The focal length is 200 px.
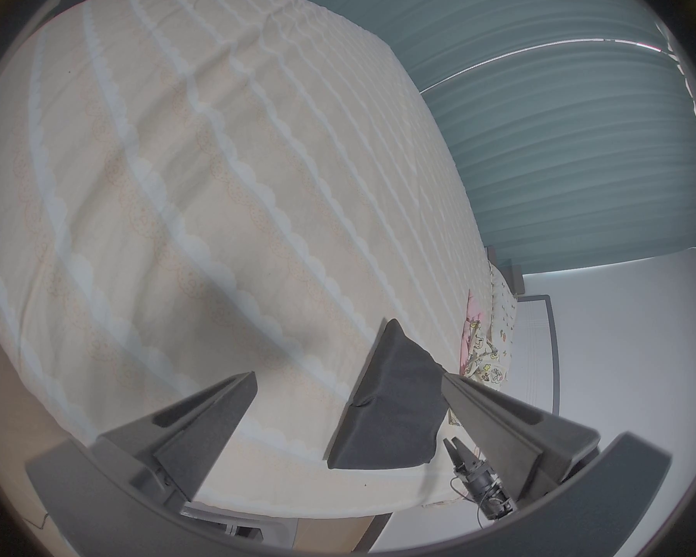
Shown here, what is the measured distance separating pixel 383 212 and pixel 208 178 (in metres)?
0.241

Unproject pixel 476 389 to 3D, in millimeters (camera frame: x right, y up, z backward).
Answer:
(58, -50, -73)

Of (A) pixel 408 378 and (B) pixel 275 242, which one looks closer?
(B) pixel 275 242

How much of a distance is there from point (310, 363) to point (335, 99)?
0.373 m

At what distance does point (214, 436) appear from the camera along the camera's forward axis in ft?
0.169

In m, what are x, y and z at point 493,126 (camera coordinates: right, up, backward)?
(0.937, 0.984, -0.924)

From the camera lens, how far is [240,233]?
0.480 ft

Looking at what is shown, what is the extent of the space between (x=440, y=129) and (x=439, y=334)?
1.406m

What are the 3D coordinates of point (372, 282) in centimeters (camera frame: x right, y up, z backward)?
(3.3, -0.5, -26.4)

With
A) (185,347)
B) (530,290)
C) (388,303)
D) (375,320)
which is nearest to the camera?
(185,347)

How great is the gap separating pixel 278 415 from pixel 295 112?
0.323 metres

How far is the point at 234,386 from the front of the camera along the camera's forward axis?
0.072 meters

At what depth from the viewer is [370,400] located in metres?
0.208

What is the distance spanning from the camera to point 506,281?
4.797ft

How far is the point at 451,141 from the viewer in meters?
1.128

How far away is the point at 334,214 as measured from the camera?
0.226 metres

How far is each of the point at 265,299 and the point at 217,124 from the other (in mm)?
163

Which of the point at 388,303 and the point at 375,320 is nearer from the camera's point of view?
the point at 375,320

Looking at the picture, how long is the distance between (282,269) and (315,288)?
1.55 inches

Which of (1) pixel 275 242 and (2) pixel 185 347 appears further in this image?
(1) pixel 275 242

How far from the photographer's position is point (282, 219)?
0.577ft

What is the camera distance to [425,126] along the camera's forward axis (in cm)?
64.6

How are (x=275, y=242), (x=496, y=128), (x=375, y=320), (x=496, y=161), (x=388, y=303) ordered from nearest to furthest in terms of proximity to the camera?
(x=275, y=242), (x=375, y=320), (x=388, y=303), (x=496, y=128), (x=496, y=161)
